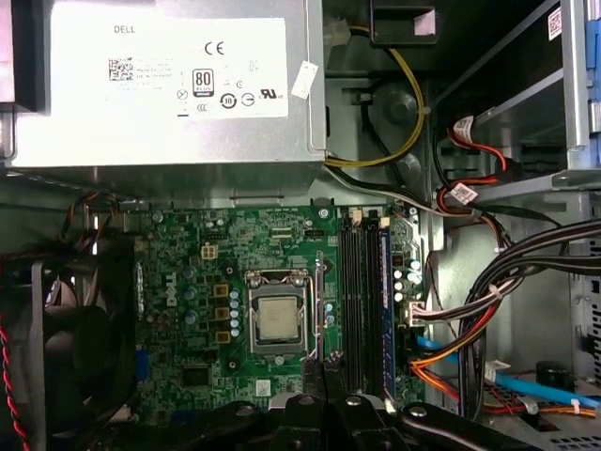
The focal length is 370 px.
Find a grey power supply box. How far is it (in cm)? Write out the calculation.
Location: (180, 99)
Edges: (45, 100), (324, 100)
Apparent size = 324 - 45 = 279 px
Physical size ≈ 11.6 cm
Distance from the camera = focal length × physical size / apparent size = 370 × 11.6 / 279 = 15.4 cm
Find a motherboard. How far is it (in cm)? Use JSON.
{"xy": [251, 291], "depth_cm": 29.1}
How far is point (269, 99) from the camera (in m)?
0.157
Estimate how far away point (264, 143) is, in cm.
15.7
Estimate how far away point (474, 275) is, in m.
0.321
